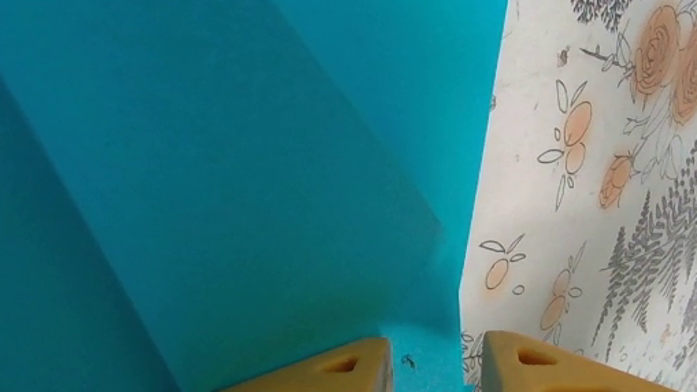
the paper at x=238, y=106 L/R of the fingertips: left
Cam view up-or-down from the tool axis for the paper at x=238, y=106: up
